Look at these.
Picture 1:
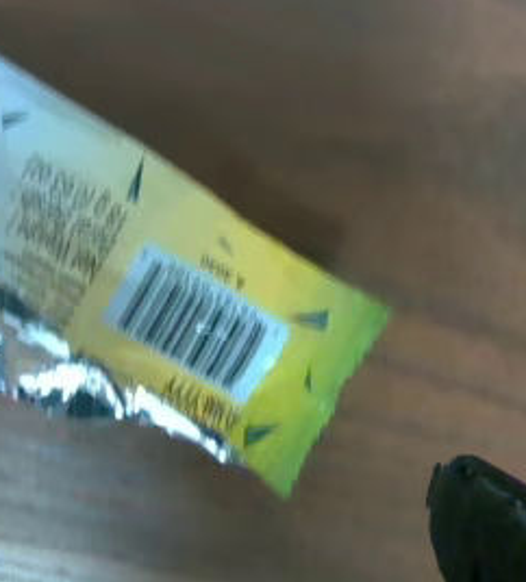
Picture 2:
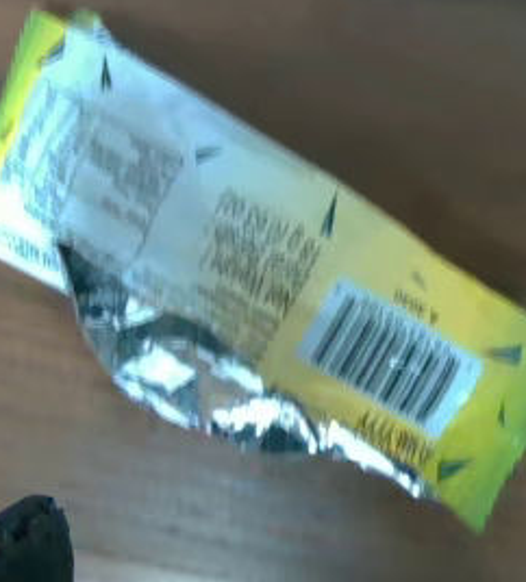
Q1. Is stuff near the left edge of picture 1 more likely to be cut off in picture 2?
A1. no

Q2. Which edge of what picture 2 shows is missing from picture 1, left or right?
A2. left

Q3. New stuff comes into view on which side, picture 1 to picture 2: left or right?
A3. left

